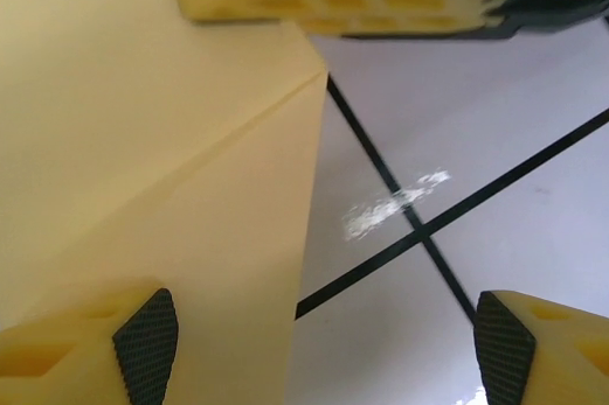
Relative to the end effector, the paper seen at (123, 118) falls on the left.
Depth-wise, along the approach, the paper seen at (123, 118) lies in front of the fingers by 23 millimetres.
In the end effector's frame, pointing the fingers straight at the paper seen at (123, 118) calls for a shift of 44 millimetres to the left and 33 millimetres up.
